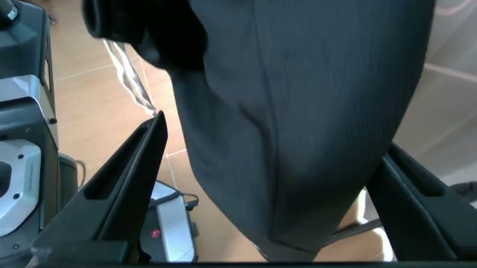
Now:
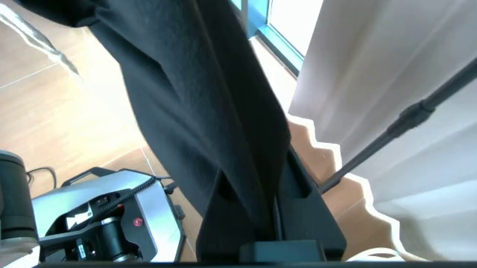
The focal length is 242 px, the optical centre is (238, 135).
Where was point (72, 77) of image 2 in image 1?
[117, 81]
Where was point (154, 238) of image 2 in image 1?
[168, 252]
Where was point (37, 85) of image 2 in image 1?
[86, 83]
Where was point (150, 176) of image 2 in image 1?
[175, 190]
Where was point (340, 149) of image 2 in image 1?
[364, 196]
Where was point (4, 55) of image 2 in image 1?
[64, 52]
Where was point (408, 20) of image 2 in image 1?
[460, 89]
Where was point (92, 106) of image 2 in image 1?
[130, 111]
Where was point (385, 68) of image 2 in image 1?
[427, 129]
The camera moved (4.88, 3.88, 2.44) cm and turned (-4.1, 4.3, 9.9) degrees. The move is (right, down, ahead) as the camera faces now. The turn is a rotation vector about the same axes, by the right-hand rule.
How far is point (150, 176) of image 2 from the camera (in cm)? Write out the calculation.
In image 1: (175, 190)
Lens distortion: small
With the camera's turn undone = (175, 190) rotated by (4.1, -4.3, -9.9) degrees = (165, 185)
Shift in x = 165 - 150 = 15 px
Pixels from centre = 165 - 238 = -73 px
Depth = (focal length · move right - pixels from centre · move ahead) / shift = (242 · 4.88 - (-73) · 2.44) / 15 = (1180.96 - (-178.12)) / 15 = 1359.08 / 15 = 90.6 cm
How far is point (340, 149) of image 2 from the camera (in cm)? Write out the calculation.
In image 1: (364, 196)
Lens distortion: small
With the camera's turn undone = (364, 196) rotated by (4.1, -4.3, -9.9) degrees = (347, 156)
Shift in x = 347 - 340 = 7 px, too small to triangulate
Depth by eye ≈ 116.4 cm
